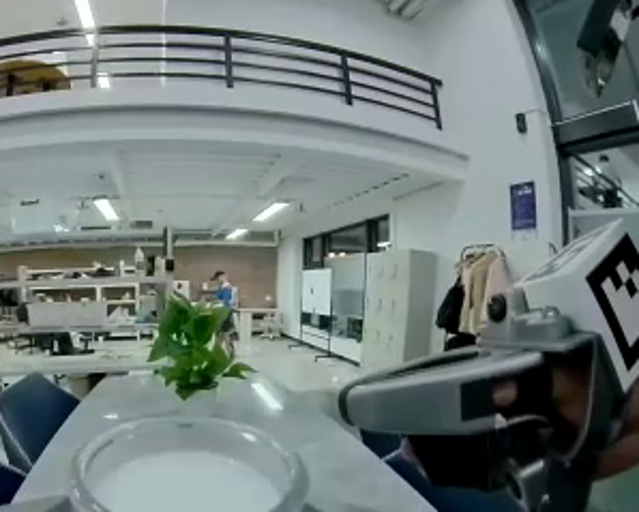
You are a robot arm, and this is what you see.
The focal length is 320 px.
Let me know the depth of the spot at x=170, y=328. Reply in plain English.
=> The distance between the lens and the spot at x=170, y=328 is 0.6 metres.
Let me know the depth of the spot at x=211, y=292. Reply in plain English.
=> The distance between the lens and the spot at x=211, y=292 is 5.4 metres.
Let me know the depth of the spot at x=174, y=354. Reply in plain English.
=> The distance between the lens and the spot at x=174, y=354 is 0.6 metres.
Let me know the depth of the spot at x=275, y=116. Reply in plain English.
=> The distance between the lens and the spot at x=275, y=116 is 3.1 metres.
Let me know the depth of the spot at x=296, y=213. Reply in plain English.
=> The distance between the lens and the spot at x=296, y=213 is 5.7 metres.
